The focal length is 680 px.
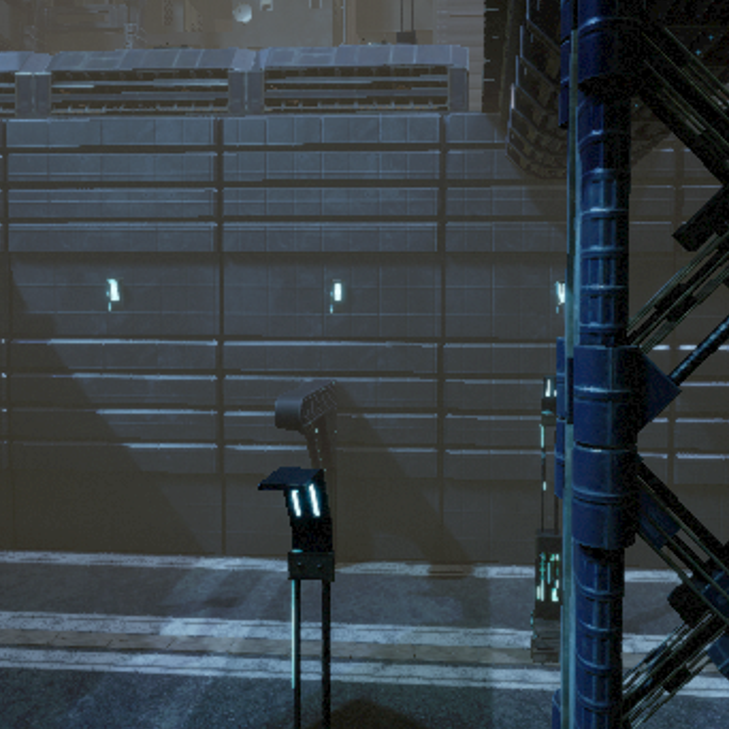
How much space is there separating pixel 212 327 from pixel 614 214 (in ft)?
52.3

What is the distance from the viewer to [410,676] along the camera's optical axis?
13.1 meters

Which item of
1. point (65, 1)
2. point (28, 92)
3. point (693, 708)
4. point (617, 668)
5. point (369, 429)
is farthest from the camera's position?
point (65, 1)

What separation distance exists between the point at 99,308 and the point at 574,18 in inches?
675

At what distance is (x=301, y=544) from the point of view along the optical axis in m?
6.02

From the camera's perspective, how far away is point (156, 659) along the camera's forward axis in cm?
1416

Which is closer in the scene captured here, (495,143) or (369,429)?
(495,143)

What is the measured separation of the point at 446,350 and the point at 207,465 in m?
7.21

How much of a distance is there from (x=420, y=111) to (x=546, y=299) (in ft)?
19.8

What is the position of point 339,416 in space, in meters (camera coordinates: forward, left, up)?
(18.49, 0.57, -1.36)

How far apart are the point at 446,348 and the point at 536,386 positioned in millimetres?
2548

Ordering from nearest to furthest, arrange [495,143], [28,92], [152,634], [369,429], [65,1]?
[152,634]
[495,143]
[369,429]
[28,92]
[65,1]

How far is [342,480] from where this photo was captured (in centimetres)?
1885

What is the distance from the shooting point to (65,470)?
65.4 feet

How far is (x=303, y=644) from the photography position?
47.3 ft

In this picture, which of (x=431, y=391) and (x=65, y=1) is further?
(x=65, y=1)

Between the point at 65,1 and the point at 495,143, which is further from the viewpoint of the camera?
the point at 65,1

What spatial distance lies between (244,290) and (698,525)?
15.1m

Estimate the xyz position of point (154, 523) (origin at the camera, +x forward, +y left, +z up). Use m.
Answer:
(19.86, 5.68, -4.33)

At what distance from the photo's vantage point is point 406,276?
18.1 metres

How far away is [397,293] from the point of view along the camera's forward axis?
18.1 m

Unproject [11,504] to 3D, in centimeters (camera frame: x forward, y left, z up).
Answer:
(2052, 974, -384)

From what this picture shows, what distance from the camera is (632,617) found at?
49.3 ft
